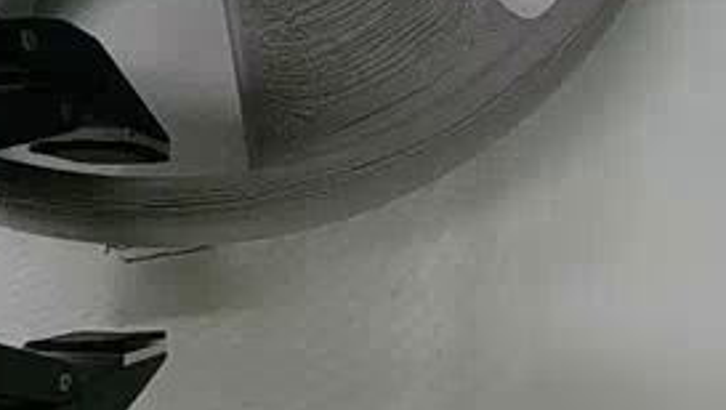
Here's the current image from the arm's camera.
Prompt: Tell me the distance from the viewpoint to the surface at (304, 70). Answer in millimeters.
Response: ~175mm

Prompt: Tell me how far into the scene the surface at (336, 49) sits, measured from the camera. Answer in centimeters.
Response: ~17.6cm

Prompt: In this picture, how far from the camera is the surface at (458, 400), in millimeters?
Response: ~183mm

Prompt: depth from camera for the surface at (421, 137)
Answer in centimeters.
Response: ~14.1cm

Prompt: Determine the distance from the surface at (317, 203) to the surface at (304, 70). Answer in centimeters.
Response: ~5.2cm

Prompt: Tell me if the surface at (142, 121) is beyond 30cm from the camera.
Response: no

